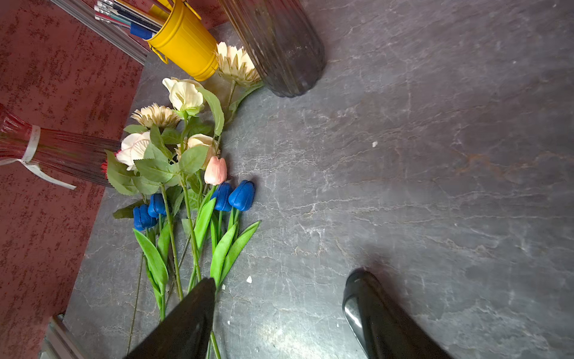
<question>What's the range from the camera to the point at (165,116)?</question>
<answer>41.4 cm.</answer>
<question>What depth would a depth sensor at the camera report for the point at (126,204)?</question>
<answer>47.6 cm.</answer>
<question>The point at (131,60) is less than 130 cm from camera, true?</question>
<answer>Yes.</answer>
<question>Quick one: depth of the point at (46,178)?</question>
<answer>39.2 cm.</answer>
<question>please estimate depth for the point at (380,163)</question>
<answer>24.4 cm.</answer>
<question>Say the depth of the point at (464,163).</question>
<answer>20.7 cm.</answer>
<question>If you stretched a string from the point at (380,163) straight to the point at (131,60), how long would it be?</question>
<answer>78.5 cm.</answer>
